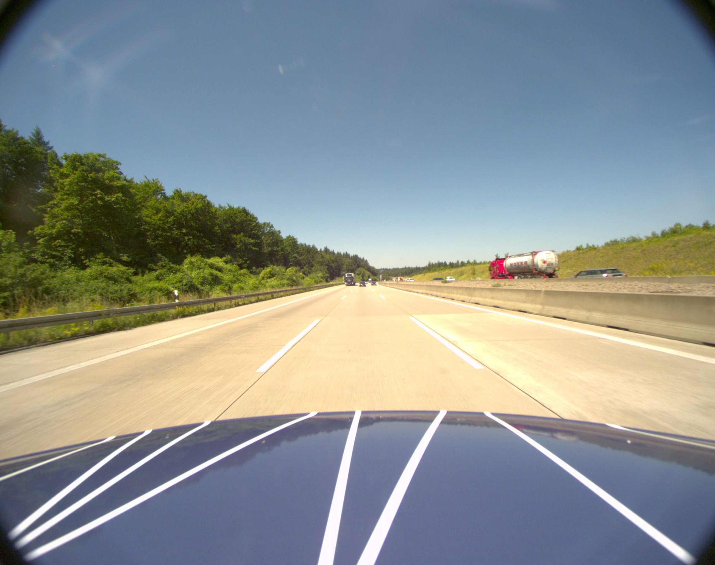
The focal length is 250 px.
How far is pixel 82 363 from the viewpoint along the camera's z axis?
568cm

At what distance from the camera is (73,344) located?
757cm

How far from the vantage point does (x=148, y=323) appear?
10.4m

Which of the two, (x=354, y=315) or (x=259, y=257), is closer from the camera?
(x=354, y=315)

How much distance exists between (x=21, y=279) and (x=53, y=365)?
9156 mm

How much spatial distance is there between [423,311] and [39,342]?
43.5 feet

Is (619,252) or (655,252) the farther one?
(619,252)

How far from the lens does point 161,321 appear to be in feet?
35.6

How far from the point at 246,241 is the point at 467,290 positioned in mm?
47314

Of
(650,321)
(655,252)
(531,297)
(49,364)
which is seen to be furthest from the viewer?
(655,252)

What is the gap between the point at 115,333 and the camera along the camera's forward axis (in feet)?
29.0

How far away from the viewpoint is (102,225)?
26961mm

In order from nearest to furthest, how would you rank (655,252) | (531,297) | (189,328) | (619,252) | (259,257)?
(189,328) < (531,297) < (655,252) < (619,252) < (259,257)

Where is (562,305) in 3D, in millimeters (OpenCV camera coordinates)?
(7283, 710, 8993)

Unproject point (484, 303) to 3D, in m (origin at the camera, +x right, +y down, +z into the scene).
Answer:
(7.09, 1.02, 14.14)

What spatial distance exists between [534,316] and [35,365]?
1481 centimetres

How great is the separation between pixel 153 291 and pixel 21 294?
5.25 m

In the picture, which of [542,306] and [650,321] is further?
[542,306]

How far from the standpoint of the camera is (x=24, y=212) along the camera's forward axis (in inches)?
1076

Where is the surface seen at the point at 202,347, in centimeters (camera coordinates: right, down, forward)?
(-423, 167, 678)

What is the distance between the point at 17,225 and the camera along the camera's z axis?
1111 inches

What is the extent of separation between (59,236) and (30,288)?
19.4m

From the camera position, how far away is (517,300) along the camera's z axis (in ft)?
37.7
